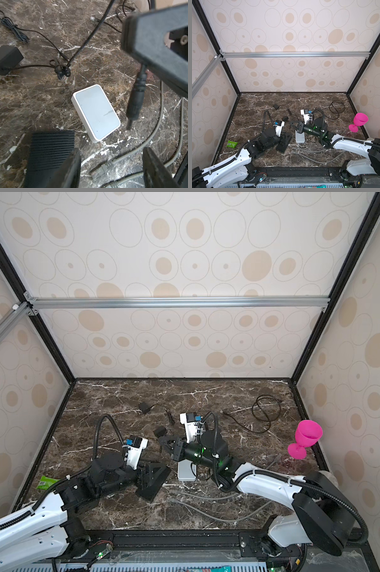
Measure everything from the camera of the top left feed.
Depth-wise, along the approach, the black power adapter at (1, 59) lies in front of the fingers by 0.154 m.
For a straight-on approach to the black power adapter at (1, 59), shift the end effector 0.187 m left and 0.024 m up.
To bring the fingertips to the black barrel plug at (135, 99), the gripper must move 0.015 m right, 0.048 m up and 0.002 m back.
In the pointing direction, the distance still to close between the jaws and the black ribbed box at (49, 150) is 0.070 m.
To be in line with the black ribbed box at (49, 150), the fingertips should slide 0.093 m left.
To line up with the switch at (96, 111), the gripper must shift left.
